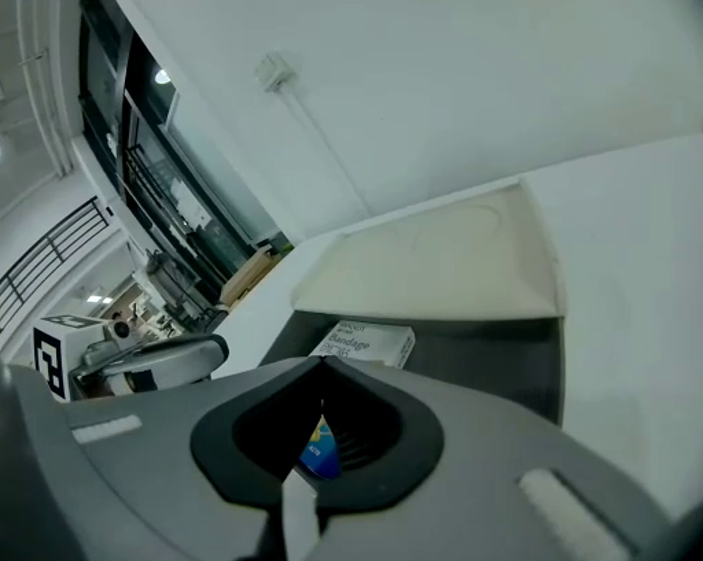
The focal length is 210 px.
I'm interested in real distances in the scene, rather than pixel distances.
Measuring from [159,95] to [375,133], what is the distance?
1.85 metres

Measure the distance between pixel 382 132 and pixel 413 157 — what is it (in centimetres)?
9.8

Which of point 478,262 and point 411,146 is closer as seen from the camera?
point 478,262

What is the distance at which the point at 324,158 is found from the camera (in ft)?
1.74

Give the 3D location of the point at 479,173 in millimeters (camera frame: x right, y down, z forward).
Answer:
(306, -237, 412)

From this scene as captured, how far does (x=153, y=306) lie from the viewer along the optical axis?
9.726ft

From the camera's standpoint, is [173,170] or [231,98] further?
[173,170]

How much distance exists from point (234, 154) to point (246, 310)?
0.57 meters

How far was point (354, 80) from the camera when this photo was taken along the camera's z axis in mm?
351

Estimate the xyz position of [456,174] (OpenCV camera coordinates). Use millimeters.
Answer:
(257, -243, 436)

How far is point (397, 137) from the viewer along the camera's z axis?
0.42m

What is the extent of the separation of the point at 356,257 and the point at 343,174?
1.372ft

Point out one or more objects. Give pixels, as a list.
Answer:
- package (361, 344)

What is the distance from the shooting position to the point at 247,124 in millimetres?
502

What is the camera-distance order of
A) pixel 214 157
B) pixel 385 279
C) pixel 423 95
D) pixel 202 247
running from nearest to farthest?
pixel 385 279
pixel 423 95
pixel 214 157
pixel 202 247

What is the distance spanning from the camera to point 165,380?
11.0 cm

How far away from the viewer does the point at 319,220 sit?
696 millimetres

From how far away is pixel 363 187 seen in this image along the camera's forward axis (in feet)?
1.83
